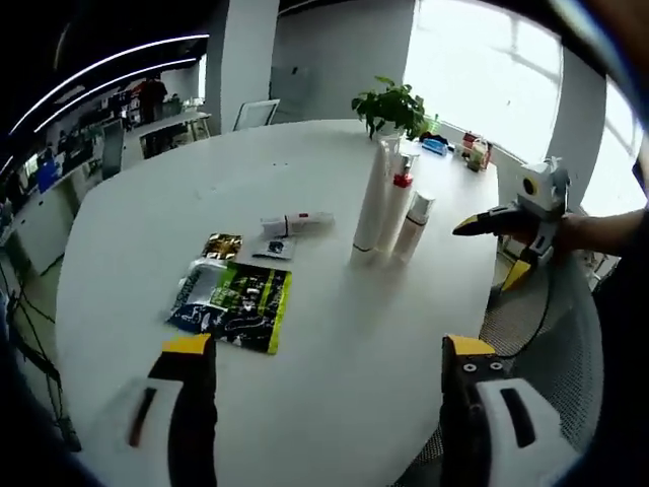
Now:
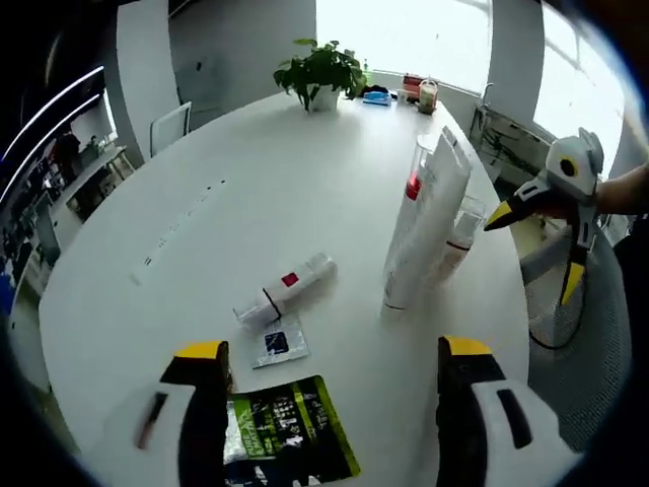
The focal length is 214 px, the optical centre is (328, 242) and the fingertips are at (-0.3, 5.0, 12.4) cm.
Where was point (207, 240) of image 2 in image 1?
[259, 190]
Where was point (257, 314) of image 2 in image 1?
[273, 224]
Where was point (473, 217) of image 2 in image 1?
[425, 199]
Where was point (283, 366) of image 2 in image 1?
[272, 259]
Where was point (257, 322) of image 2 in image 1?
[270, 231]
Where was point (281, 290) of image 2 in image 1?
[295, 218]
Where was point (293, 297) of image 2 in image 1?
[299, 224]
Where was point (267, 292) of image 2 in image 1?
[286, 216]
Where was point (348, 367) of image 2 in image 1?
[312, 276]
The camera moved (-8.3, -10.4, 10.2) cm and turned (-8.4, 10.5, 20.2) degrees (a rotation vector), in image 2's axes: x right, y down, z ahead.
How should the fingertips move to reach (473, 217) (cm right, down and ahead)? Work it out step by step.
In image 1: (425, 199)
Lens distortion: too large to triangulate
Depth by eye ≈ 15.0 cm
Right of the camera ≈ 12.2 cm
Down from the camera ≈ -2.1 cm
Offset = (right, down, depth) - fingertips = (12.2, -2.1, 15.0) - (-0.3, 5.0, 12.4) = (12.5, -7.1, 2.6) cm
Between the fingers? no
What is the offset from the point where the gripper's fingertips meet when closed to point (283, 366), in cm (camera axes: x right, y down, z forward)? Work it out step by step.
In image 1: (272, 259)
Lens distortion: too large to triangulate
Depth by eye ≈ 18.4 cm
Right of the camera ≈ -4.5 cm
Down from the camera ≈ 12.3 cm
Offset = (right, down, depth) - fingertips = (-4.5, 12.3, 18.4) - (-0.3, 5.0, 12.4) = (-4.2, 7.3, 6.0) cm
Between the fingers? no
